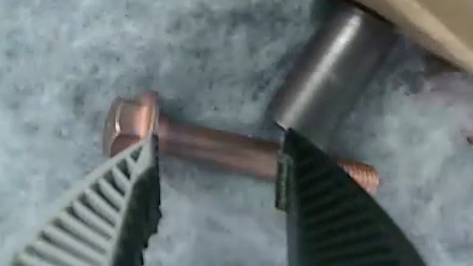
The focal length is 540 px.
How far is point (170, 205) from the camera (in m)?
0.138
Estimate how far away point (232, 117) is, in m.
0.135
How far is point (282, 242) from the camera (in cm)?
14.3
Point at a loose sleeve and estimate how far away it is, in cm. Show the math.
Pixel: (330, 74)
Edge pixels: (294, 129), (371, 13)
Size in the image = √((371 - 294)² + (129 - 13)²) = 139 px
Real size ≈ 3.2 cm
Distance from the camera = focal length · real size / size in the image = 540 · 3.2 / 139 = 12.4 cm
